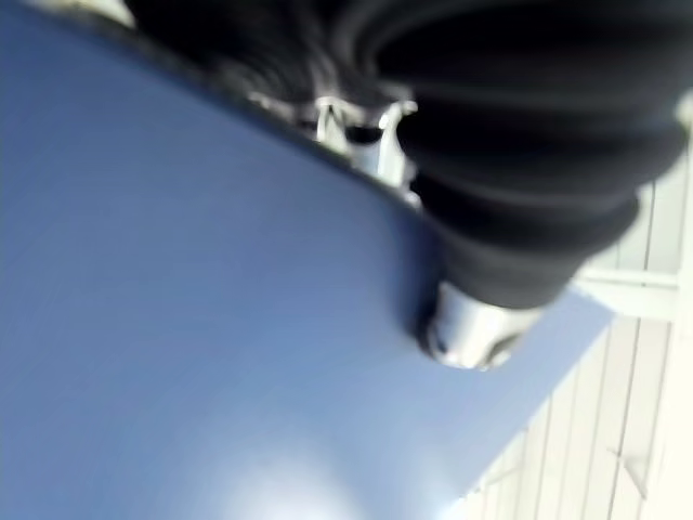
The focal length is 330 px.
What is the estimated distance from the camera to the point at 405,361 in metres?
0.115

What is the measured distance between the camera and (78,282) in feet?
0.228

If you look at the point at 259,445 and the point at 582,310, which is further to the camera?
the point at 582,310

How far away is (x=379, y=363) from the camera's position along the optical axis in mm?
111

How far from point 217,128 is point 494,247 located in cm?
5.9

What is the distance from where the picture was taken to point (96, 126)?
5.9 cm

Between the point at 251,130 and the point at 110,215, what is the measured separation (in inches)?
1.30

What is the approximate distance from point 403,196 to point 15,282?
0.284ft

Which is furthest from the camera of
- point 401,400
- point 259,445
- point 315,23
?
point 401,400

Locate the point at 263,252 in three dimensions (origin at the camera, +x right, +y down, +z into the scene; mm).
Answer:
(-23, -4, 81)

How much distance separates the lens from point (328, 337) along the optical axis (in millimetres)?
99

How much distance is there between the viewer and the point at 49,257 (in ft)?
0.215

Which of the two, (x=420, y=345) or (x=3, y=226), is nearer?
(x=3, y=226)

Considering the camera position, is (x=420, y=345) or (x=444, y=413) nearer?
(x=420, y=345)

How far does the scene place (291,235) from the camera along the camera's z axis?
0.081 m

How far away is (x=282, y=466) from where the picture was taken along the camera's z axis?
0.108 m

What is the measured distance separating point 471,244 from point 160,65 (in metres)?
0.065

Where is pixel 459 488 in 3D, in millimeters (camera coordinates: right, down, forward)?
(59, 124, 185)

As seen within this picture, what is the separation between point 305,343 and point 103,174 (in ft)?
0.206

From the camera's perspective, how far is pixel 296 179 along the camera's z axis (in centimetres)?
7.5

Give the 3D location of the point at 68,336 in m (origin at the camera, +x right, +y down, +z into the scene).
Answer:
(-0.065, 0.016, 0.074)

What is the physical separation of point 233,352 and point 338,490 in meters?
0.082

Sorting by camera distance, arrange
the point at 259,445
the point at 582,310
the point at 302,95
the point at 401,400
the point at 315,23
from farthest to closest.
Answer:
the point at 582,310
the point at 401,400
the point at 259,445
the point at 302,95
the point at 315,23
